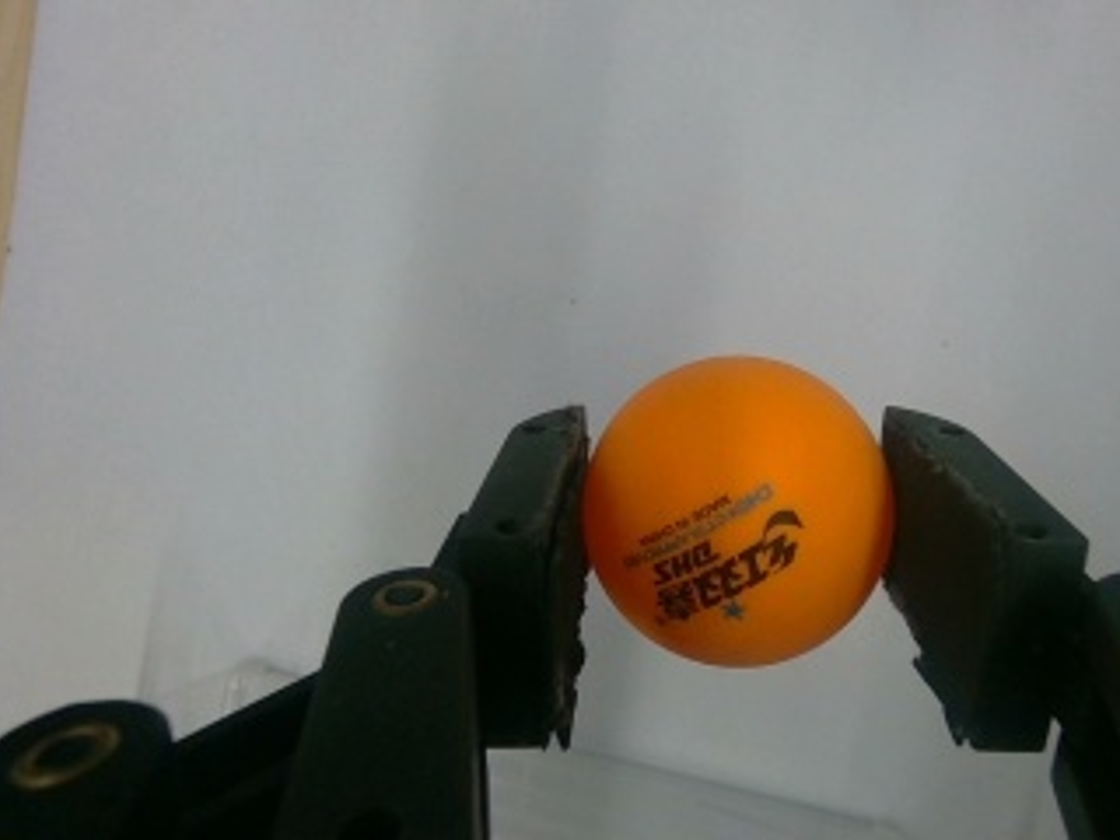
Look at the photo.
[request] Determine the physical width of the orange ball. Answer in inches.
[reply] 1.3 inches
